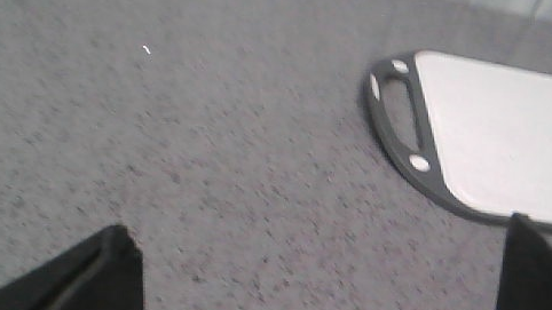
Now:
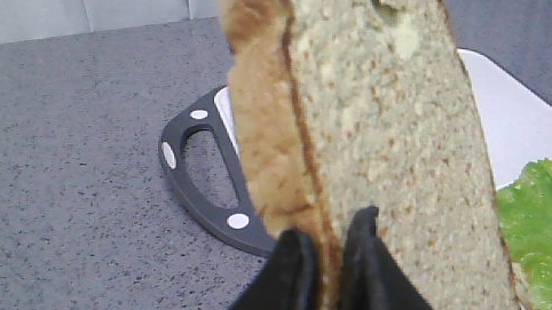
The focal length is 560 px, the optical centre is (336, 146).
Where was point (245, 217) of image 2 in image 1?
[425, 162]
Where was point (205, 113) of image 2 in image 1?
[404, 66]
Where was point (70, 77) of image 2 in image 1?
out of view
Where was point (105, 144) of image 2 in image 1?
[315, 61]
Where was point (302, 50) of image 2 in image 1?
out of view
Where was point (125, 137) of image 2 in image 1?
[332, 61]
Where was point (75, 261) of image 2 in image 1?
[276, 139]
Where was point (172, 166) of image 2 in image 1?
[377, 98]
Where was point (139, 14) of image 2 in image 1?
out of view
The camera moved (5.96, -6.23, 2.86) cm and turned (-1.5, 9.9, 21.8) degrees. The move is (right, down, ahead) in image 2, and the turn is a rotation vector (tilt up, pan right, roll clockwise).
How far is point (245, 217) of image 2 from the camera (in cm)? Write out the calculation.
Same point in image 1: (425, 162)
Lens distortion: small
Without the rotation = (425, 162) rotated by (1.5, -9.9, -21.8) degrees = (327, 132)
Disparity in y = 132 - 217 = -85 px
Pixels from centre = 132 - 146 = -14 px
Depth = (focal length · move down - pixels from centre · move ahead) / disparity = (560 · (-6.23) - (-14) · 2.86) / (-85) = (-3488.8 - (-40.04)) / (-85) = -3448.76 / (-85) = 40.6 cm
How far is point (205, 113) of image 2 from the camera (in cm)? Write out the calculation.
Same point in image 1: (404, 66)
Lens distortion: small
Without the rotation = (404, 66) rotated by (1.5, -9.9, -21.8) degrees = (272, 50)
Disparity in x = 272 - 205 = 67 px
Pixels from centre = 272 - 336 = -64 px
Depth = (focal length · move right - pixels from centre · move ahead) / disparity = (560 · 5.96 - (-64) · 2.86) / 67 = (3337.6 - (-183.04)) / 67 = 3520.64 / 67 = 52.5 cm
